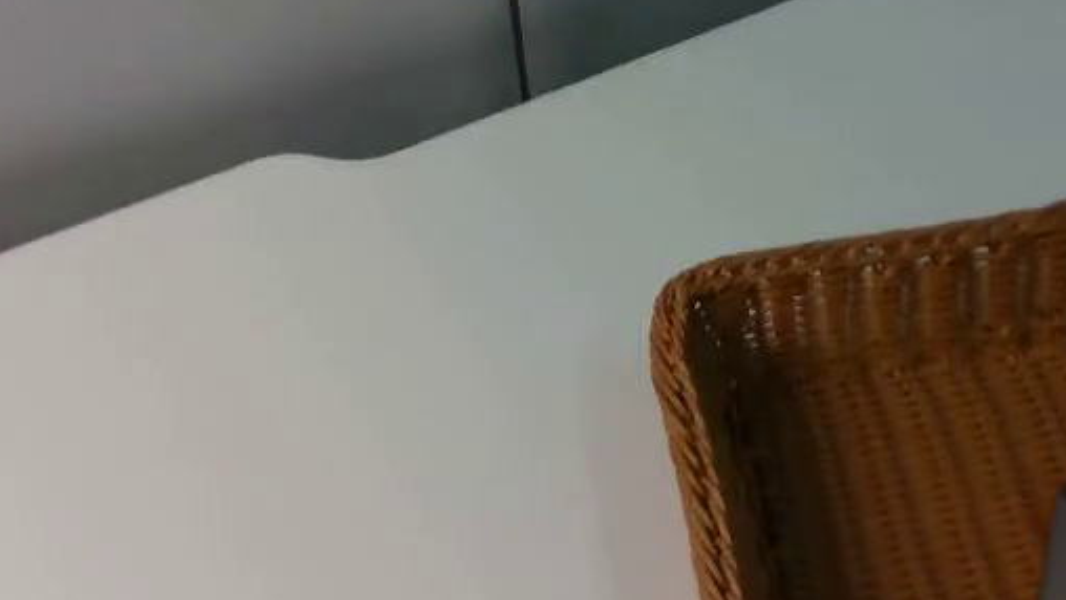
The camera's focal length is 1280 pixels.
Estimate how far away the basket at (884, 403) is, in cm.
52.0
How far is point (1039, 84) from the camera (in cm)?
70.4
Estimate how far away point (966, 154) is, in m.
0.672
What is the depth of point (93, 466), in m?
0.568
